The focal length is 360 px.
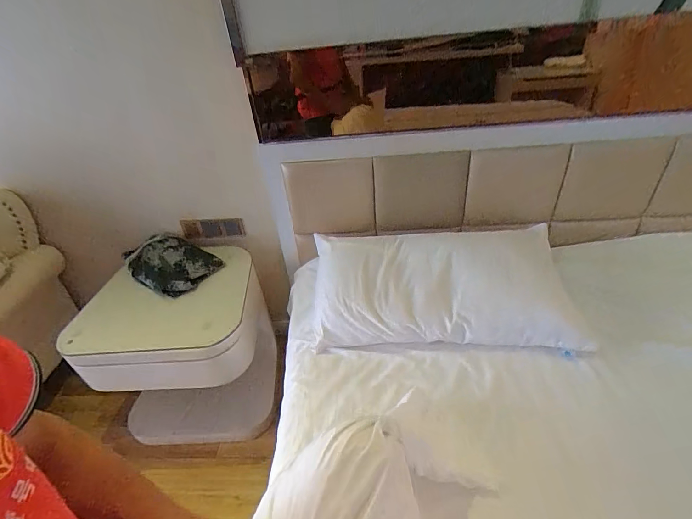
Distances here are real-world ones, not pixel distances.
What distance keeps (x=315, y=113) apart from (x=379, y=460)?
1.554 meters

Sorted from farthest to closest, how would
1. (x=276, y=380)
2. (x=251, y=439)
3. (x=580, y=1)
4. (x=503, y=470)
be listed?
1. (x=276, y=380)
2. (x=251, y=439)
3. (x=580, y=1)
4. (x=503, y=470)

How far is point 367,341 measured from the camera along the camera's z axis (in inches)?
41.74

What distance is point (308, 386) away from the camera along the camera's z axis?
99.7cm

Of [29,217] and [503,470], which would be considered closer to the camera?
[503,470]

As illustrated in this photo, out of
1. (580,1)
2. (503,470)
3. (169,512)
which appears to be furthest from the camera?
(580,1)

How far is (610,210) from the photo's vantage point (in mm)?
1290

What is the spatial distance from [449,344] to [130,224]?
4.400 feet

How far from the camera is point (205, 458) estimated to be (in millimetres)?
1366

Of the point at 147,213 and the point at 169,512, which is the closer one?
the point at 169,512

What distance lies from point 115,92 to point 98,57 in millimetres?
112

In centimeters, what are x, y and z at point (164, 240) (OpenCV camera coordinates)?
(-73.4, -7.6, 147.2)

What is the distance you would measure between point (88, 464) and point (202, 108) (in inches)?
41.68

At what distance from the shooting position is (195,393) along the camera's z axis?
1.540 m

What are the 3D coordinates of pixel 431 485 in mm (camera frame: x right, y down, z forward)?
(174, 457, 734)

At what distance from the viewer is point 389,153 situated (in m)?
1.234

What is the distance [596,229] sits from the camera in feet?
4.303

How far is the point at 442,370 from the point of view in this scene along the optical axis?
97.1cm

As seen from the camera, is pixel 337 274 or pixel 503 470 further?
pixel 337 274

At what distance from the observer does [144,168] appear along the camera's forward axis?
1.390 metres

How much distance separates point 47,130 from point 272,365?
1.239 meters

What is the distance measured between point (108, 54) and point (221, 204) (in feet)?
1.882

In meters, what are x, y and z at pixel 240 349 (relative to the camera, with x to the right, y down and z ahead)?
(-0.382, 0.329, 1.321)
